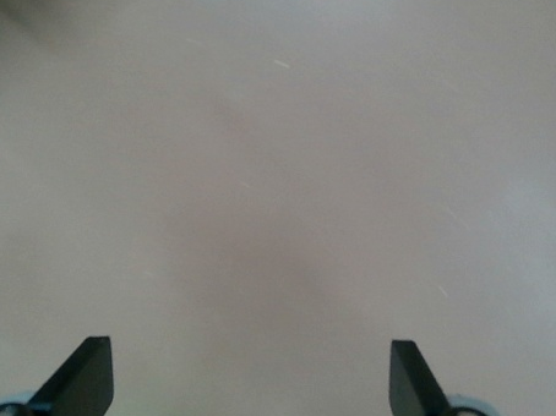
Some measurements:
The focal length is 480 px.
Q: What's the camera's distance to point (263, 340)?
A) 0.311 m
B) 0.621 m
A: B
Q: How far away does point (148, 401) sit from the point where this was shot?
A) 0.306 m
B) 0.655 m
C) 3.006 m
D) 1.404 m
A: B
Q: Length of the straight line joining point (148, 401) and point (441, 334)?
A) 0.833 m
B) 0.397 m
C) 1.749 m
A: B
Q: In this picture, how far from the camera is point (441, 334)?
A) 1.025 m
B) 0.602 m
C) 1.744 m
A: B
